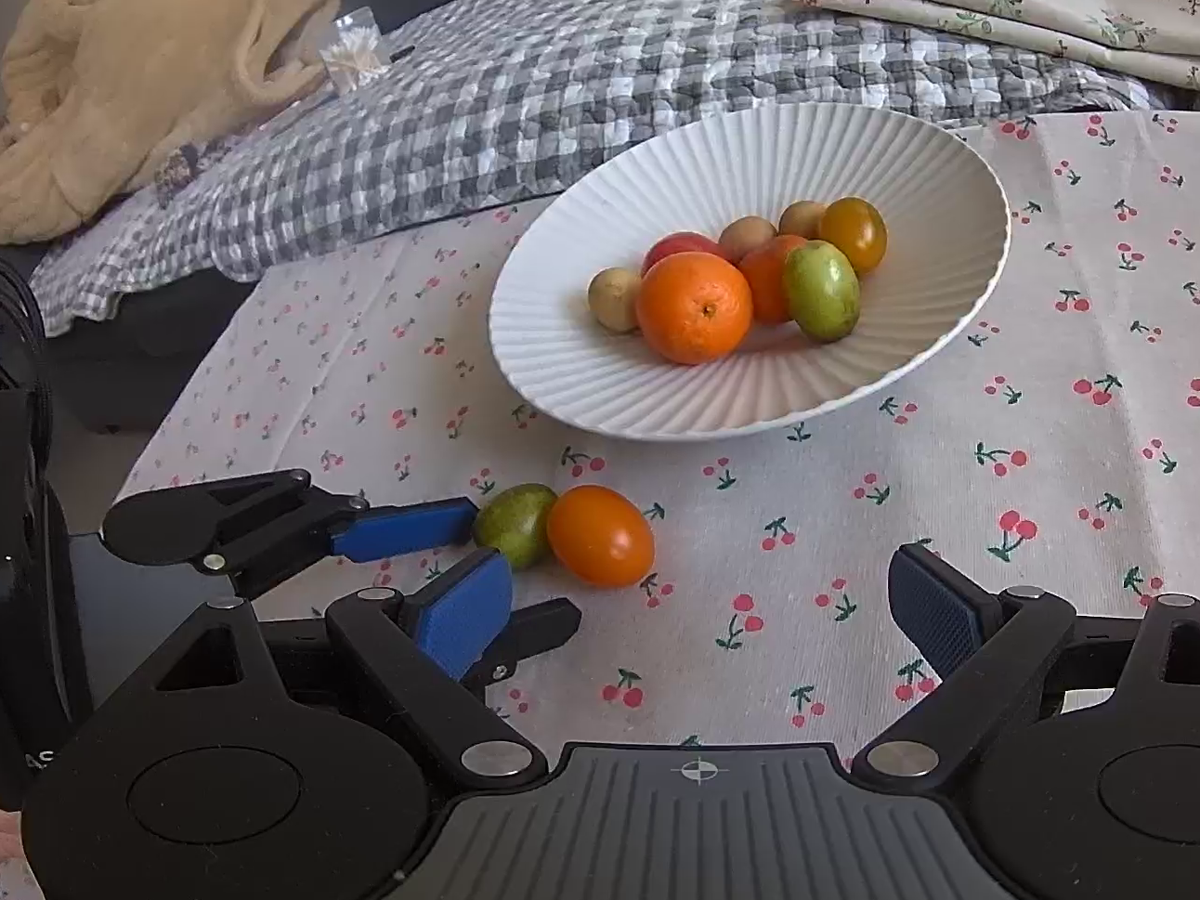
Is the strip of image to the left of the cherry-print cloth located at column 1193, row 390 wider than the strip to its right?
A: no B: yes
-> B
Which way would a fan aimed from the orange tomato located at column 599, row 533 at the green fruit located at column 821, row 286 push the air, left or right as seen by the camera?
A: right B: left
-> A
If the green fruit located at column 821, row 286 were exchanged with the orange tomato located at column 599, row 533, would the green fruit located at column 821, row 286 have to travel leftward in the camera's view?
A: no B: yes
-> B
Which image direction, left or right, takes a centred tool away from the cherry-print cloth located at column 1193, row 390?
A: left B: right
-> A
